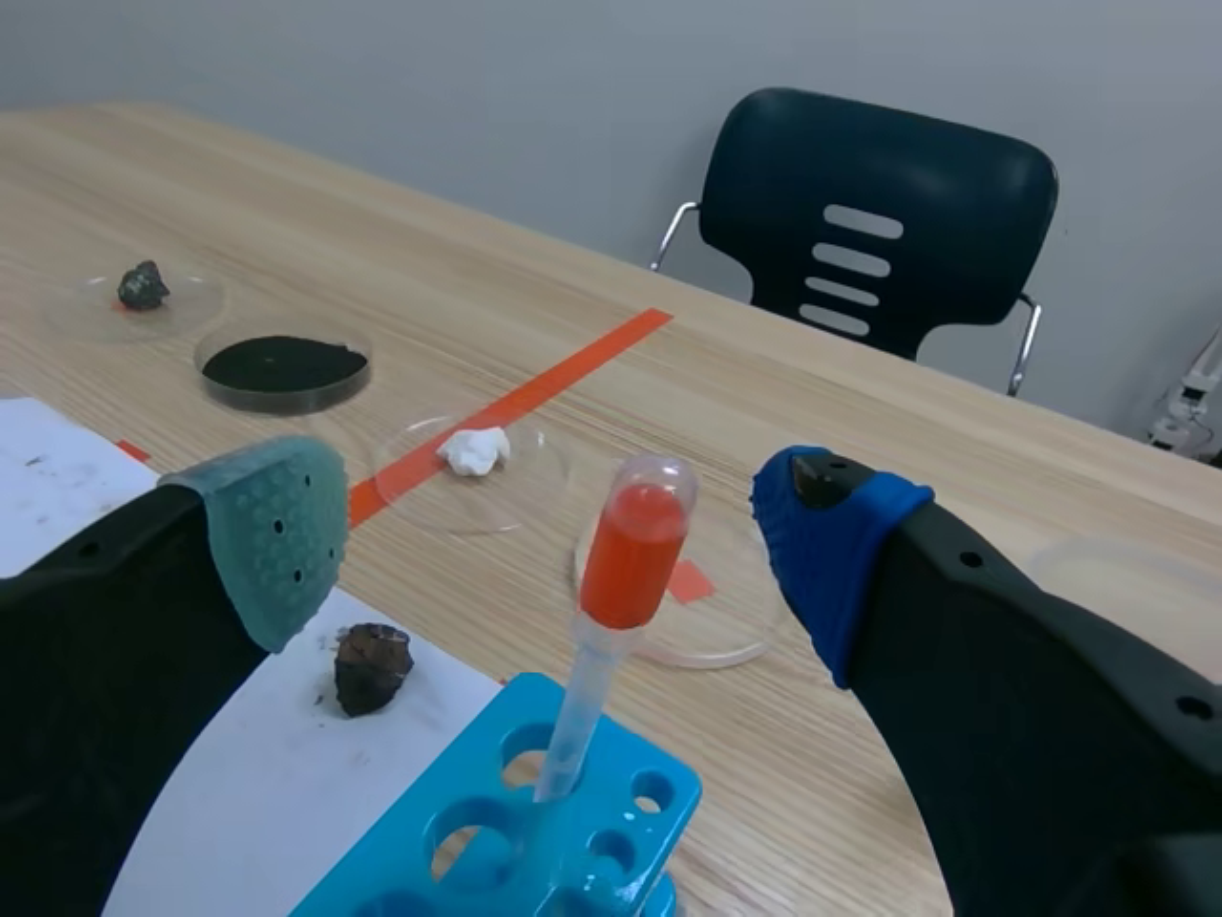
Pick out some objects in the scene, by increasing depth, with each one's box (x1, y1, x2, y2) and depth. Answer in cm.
1. plastic pipette: [535, 455, 697, 802], 10.1 cm
2. blue test tube rack: [292, 674, 701, 917], 14.8 cm
3. white paper: [0, 397, 498, 917], 22.0 cm
4. brown rock: [334, 623, 414, 716], 24.1 cm
5. clear petri dish: [573, 493, 787, 669], 30.5 cm
6. clear petri dish: [374, 411, 569, 535], 34.1 cm
7. clear petri dish: [1025, 537, 1222, 682], 34.8 cm
8. white cotton ball: [437, 428, 512, 478], 34.9 cm
9. black powder: [202, 334, 369, 413], 40.0 cm
10. clear petri dish: [195, 315, 372, 416], 40.5 cm
11. dark gray rock: [116, 260, 170, 311], 42.9 cm
12. clear petri dish: [42, 262, 225, 344], 42.9 cm
13. black chair: [651, 88, 1058, 395], 102.9 cm

